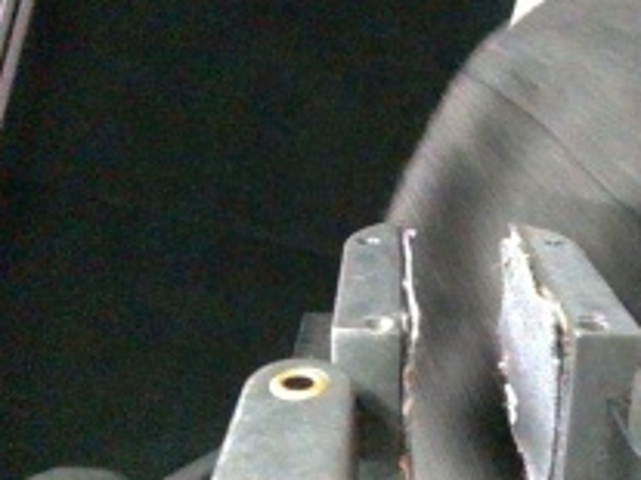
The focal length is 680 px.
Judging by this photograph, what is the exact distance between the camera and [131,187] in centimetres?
112.2

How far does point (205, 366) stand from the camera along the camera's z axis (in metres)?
1.248

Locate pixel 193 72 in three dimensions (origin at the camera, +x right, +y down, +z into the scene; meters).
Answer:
(-0.198, -0.266, 1.097)

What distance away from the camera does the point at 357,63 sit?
1157 mm

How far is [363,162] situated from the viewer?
121.0 cm

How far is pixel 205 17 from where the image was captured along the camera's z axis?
1.077m

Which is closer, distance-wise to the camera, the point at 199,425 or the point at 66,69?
the point at 66,69

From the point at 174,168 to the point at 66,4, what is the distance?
0.936ft

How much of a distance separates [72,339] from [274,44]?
0.591 m

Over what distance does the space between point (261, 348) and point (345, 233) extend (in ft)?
0.862

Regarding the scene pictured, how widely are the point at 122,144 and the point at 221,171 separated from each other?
0.524 feet

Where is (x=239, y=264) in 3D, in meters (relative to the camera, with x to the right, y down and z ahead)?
(-0.138, 0.043, 1.208)

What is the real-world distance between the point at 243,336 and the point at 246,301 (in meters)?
0.067

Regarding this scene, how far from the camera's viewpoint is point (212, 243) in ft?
3.884

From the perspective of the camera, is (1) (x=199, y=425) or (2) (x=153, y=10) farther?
(1) (x=199, y=425)

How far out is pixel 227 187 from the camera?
116.1cm

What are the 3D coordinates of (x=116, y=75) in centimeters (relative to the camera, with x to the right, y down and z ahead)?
(-31.0, -25.2, 106.9)

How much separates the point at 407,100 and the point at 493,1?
23.9cm

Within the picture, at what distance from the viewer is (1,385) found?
1162mm

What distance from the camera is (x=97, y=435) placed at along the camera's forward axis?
1.235 metres
